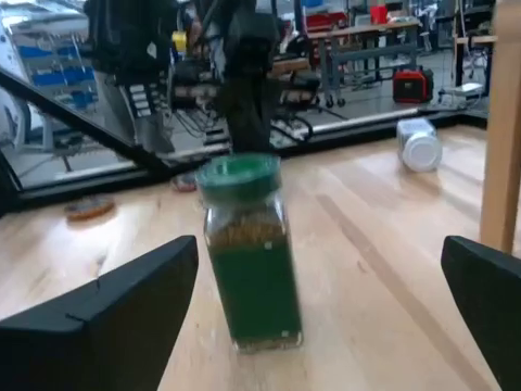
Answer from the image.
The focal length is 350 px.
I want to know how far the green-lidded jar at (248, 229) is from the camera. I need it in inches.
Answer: 6.9
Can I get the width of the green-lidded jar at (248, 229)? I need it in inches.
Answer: 1.6
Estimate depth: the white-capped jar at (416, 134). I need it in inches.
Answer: 16.7
